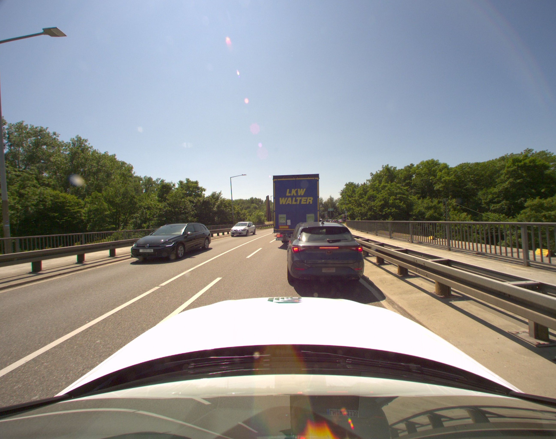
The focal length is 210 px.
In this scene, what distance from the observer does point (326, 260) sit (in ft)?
13.7

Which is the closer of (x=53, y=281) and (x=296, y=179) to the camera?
(x=53, y=281)

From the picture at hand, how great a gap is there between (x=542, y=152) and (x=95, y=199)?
103 metres

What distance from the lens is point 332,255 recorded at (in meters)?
4.19

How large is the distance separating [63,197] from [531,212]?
76211 mm

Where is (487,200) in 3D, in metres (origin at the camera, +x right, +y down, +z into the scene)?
(48.71, -4.08, 49.40)

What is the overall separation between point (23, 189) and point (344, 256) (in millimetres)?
44834

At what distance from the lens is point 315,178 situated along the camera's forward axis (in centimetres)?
1148

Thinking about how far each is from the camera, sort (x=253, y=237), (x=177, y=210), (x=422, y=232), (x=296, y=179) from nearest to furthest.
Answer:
(x=422, y=232)
(x=296, y=179)
(x=253, y=237)
(x=177, y=210)

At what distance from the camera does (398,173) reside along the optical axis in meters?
59.4

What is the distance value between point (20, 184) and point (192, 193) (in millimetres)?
22255

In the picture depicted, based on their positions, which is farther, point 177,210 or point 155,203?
point 155,203

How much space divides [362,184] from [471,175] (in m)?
28.9

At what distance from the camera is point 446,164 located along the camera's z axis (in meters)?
55.4

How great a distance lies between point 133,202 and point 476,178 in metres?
81.5

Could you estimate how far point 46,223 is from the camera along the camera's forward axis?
31.6 metres

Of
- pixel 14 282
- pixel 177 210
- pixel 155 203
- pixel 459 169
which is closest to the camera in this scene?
pixel 14 282

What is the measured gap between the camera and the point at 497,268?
15.4 feet

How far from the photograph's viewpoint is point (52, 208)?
3266cm

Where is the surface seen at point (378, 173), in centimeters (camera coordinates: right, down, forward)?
(2914, -1318, 6257)

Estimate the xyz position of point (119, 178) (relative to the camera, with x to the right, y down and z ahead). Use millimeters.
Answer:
(-44368, -10644, 56956)

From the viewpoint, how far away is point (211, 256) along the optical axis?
8.75 m

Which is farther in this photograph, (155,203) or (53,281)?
(155,203)
